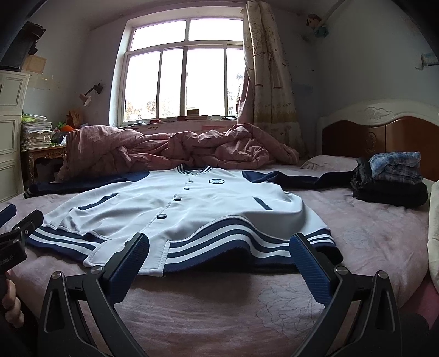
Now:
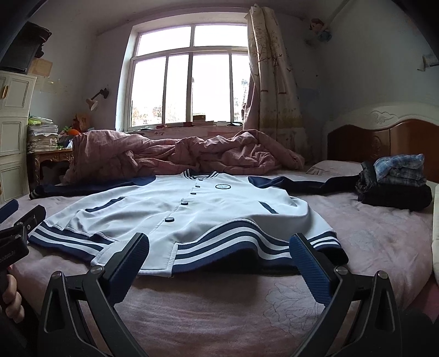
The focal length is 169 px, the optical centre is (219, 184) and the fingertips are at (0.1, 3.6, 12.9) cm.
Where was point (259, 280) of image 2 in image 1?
[252, 279]
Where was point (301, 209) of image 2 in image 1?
[295, 204]
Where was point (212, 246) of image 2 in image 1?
[204, 245]
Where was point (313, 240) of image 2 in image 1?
[307, 237]
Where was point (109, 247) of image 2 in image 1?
[102, 245]
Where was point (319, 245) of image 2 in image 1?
[313, 243]
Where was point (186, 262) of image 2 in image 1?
[178, 261]
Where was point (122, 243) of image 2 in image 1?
[114, 242]
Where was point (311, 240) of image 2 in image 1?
[306, 238]
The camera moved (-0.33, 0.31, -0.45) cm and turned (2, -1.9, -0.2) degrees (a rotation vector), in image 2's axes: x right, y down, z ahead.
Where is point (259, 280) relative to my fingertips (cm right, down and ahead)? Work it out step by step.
In image 1: (252, 279)
Lens distortion: too large to triangulate
Depth by eye: about 14.5 cm
Right of the camera: about 4.1 cm
Down from the camera: about 9.6 cm
From the fingertips = (right, down, depth) - fingertips = (4.1, 9.6, 14.5) - (0.1, 3.6, 12.9) = (4.0, 6.0, 1.6) cm
If I closed now, would that point be between the fingertips? no
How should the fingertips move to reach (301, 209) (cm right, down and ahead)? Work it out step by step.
In image 1: (295, 204)
Lens distortion: small
With the camera's turn undone = (295, 204) rotated by (-2, 1.9, 0.2) degrees = (302, 211)
Parallax in y = 211 - 209 = 2 px, too small to triangulate
Depth by eye: about 30.7 cm
Right of the camera: about 16.5 cm
Down from the camera: about 4.9 cm
From the fingertips = (right, down, depth) - fingertips = (16.5, 4.9, 30.7) - (0.1, 3.6, 12.9) = (16.4, 1.3, 17.8) cm
If I closed now, would that point be between the fingertips? no
